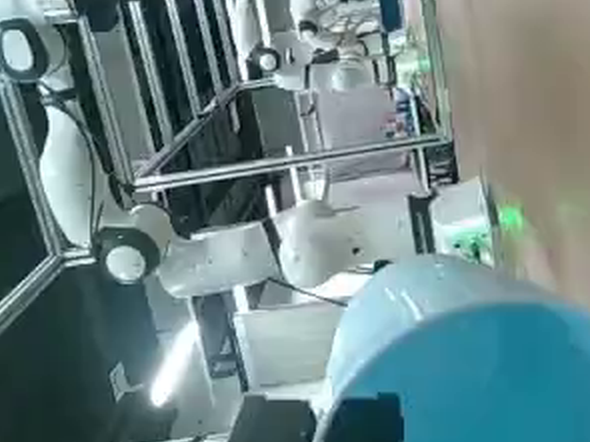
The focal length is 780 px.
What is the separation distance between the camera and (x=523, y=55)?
81.7cm

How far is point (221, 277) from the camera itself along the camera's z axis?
1.481m

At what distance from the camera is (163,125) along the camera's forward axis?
4863 millimetres

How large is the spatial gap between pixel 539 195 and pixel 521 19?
0.202 meters

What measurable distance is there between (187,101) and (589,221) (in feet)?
16.598

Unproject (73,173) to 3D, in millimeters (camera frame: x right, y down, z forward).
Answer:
(-402, -89, 1456)

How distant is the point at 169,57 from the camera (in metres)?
5.449

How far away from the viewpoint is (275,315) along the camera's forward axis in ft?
18.915

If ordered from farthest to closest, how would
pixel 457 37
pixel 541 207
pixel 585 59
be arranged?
pixel 457 37 → pixel 541 207 → pixel 585 59

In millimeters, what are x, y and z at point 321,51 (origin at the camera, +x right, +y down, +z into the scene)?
(146, -930, 4205)

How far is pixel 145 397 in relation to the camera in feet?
17.935

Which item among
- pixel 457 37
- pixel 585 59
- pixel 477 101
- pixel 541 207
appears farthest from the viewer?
pixel 457 37

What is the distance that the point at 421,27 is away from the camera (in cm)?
311.5

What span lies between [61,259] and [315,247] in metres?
1.049

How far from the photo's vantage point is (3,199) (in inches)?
180.02

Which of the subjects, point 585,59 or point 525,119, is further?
point 525,119

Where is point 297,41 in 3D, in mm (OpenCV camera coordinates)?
(15, -1006, 4306)

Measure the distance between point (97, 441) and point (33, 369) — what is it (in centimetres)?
81.8

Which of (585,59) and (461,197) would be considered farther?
(461,197)

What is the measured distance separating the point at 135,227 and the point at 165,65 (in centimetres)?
412.1

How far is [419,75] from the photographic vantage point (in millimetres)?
3337

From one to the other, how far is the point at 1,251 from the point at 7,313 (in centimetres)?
270.6
